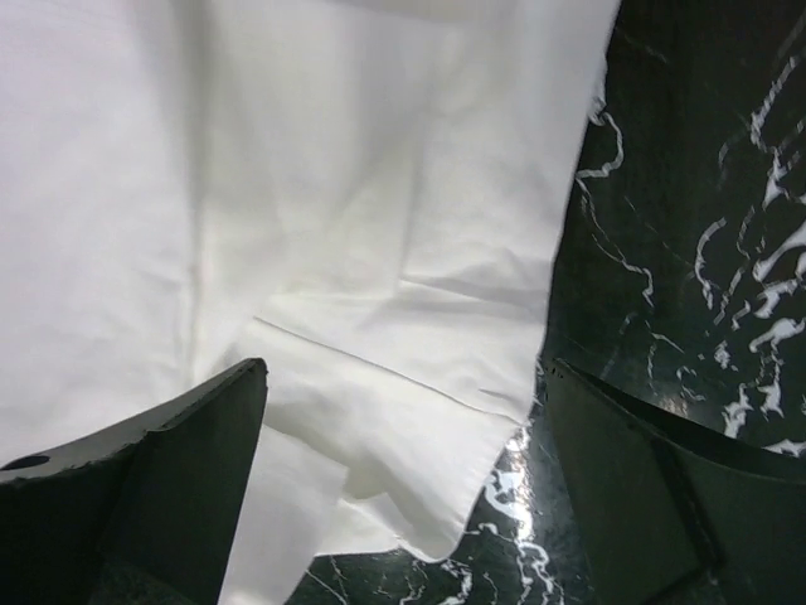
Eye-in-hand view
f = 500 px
Q: Need the left-right offset of the cloth at (317,188) wrt the fingertips.
A: Left: 1.4 inches.
Q: How far forward, along the gripper's axis, is the cloth at (317,188) from the tips of the jaws?
A: Approx. 3.4 inches.
